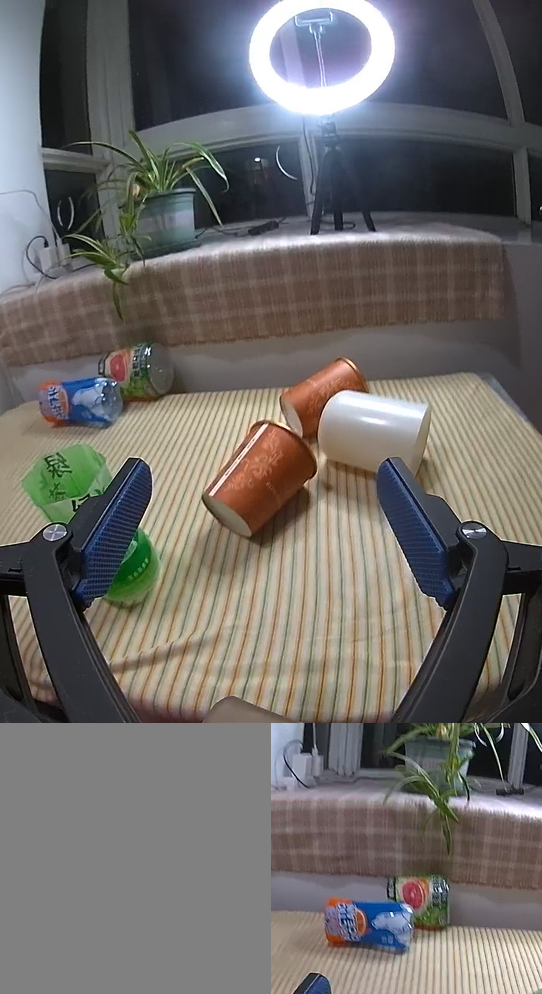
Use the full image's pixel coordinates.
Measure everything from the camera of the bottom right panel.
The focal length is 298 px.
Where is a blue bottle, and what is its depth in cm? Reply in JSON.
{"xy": [368, 924], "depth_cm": 38.9}
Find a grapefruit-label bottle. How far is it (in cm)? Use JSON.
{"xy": [420, 900], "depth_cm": 44.7}
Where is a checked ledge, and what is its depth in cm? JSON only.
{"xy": [497, 849], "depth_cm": 48.7}
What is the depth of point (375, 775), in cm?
110.2
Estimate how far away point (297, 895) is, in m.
0.503
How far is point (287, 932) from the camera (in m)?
0.413
